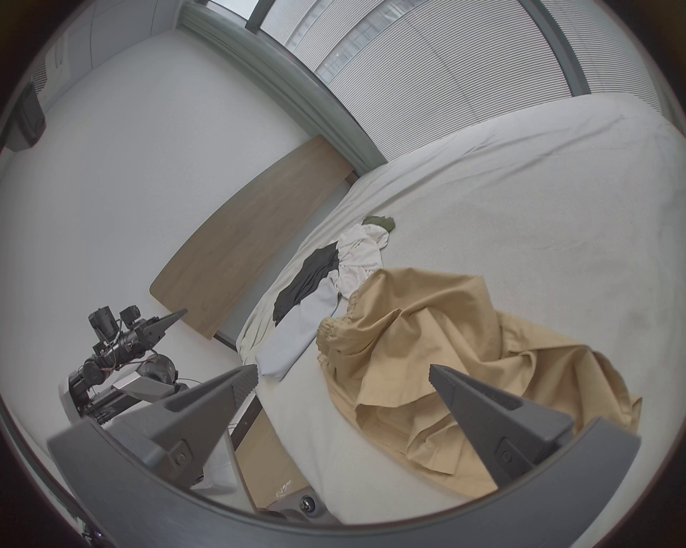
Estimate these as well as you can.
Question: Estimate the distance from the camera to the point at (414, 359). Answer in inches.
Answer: 7.3 inches.

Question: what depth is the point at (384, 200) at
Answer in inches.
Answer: 27.4 inches.

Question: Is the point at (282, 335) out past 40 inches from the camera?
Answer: No.

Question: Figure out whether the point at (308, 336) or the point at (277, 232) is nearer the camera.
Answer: The point at (308, 336).

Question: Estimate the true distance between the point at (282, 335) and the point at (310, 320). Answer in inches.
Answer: 3.9 inches.

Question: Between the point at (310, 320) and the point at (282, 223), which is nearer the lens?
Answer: The point at (310, 320).

